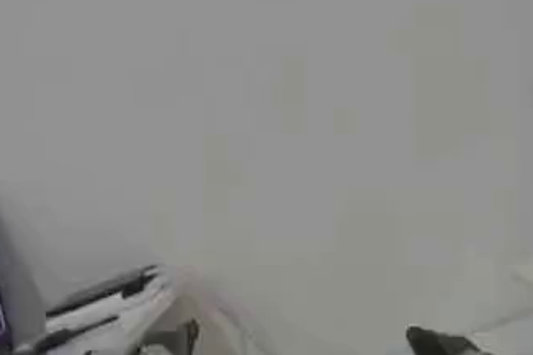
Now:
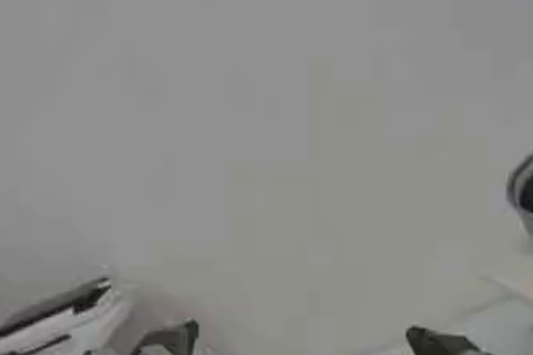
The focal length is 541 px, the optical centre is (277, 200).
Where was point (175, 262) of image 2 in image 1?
[220, 254]
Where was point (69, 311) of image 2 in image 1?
[118, 295]
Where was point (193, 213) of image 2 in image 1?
[238, 207]
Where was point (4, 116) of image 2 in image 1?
[66, 110]
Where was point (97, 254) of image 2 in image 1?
[146, 242]
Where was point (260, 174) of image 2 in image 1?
[304, 171]
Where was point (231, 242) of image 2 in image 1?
[273, 237]
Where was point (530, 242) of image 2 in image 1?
out of view
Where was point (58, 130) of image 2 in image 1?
[115, 123]
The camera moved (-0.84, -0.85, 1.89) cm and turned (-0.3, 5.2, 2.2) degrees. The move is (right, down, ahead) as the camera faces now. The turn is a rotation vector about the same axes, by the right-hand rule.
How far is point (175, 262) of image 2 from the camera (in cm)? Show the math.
Same point in image 1: (220, 254)
Lens distortion: small
Corrected for the turn = (220, 254) rotated by (0.3, -5.2, -2.2) degrees = (172, 255)
Parallax in y = 255 - 262 = -7 px, too small to triangulate
Depth ≈ 72.7 cm
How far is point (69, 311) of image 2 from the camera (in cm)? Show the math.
Same point in image 1: (118, 295)
Lens distortion: small
Corrected for the turn = (118, 295) rotated by (0.3, -5.2, -2.2) degrees = (67, 302)
Parallax in y = 302 - 311 = -9 px, too small to triangulate
Depth ≈ 67.5 cm
